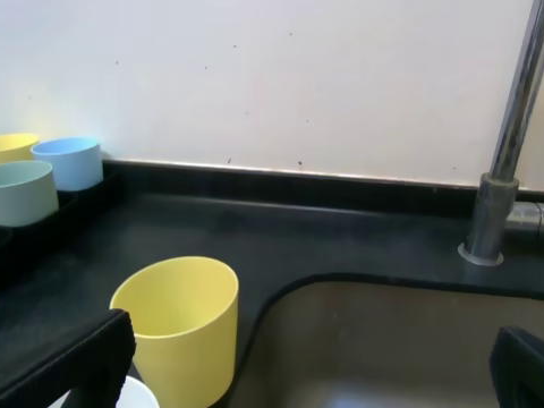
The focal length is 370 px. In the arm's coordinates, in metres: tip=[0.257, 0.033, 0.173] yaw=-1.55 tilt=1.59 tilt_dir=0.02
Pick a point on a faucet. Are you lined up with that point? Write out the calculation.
Faucet: at (501, 214)
Where the gripper would land if lowered straight down: below the image
Error right in the image ≈ 0.179 m
Error up in the image ≈ 0.250 m
Image right, in the arm's axes = (cos(yaw), sin(yaw)) = (cos(-1.55), sin(-1.55)) = (0.021, -1.000)
Image up, in the arm's axes = (-sin(yaw), cos(yaw)) = (1.000, 0.021)
Move = error right × image right + error up × image up = 0.179 × (0.021, -1.000) + 0.250 × (1.000, 0.021) = (0.254, -0.174) m
New position = tip + move = (0.257, 0.033) + (0.254, -0.174) = (0.511, -0.141) m
Distance to move = √(0.254² + (-0.174)²) = 0.308 m
Lined up (within 0.02 m)? 0.308 ≥ 0.02, so no
